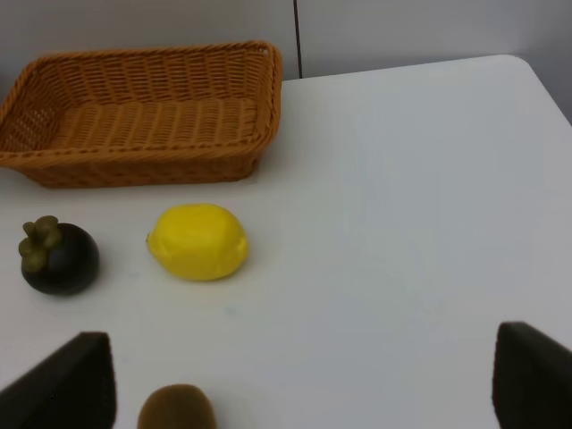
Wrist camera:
Q1. If I'm looking through this camera, how far away is the point at (541, 78) (cm)?
A1. 70.0

Q2. If I'm looking through this camera, how far away is the point at (149, 269) (cm)?
A2. 48.4

Q3. If I'm looking through this camera, how far away is the point at (532, 110) (cm)?
A3. 58.9

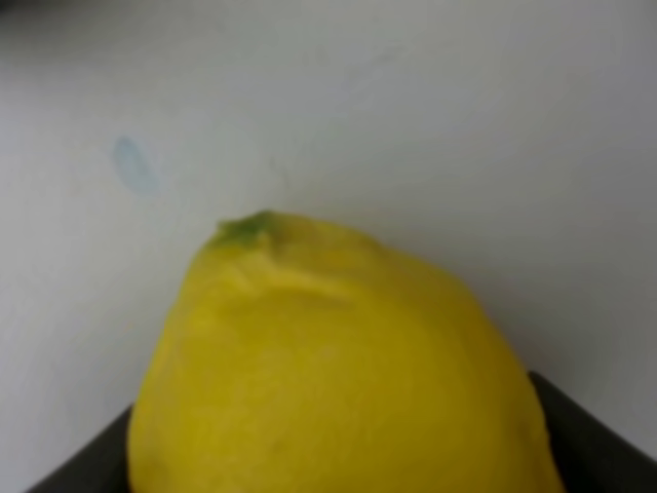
Q4. If I'm looking through this camera, how far away is the lemon at pixel (339, 370) (cm)?
A4. 7.8

Q5. If I'm looking through this camera, how far away is the point at (52, 43) (cm)?
A5. 11.0

Q6. If I'm looking through this camera, how far away is the point at (238, 98) (cm)?
A6. 11.5

